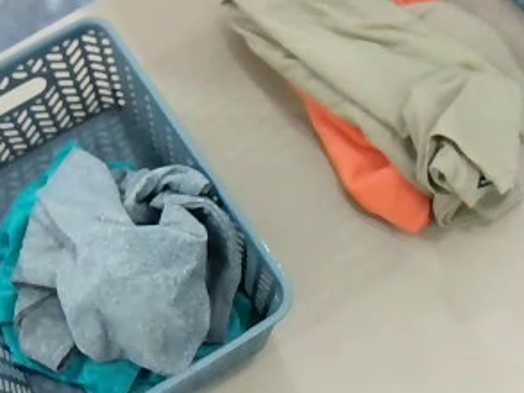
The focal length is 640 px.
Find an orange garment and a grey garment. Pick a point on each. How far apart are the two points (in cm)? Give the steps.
Orange garment: pixel (374, 184), depth ~ 55.0 cm
Grey garment: pixel (111, 284), depth ~ 43.3 cm
Difference in the image plane ~ 23.2 cm
Depth difference = 55.0 - 43.3 = 11.7 cm
Total distance = sqrt(difference in the image plane**2 + depth difference**2) = sqrt(23.2**2 + 11.7**2) = 26.0 cm
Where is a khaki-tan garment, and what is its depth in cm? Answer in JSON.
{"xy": [430, 83], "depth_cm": 49.6}
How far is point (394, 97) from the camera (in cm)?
52.5
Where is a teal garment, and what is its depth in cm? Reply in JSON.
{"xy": [111, 383], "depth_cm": 50.8}
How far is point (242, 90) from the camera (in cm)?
62.7
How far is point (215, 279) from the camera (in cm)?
47.6
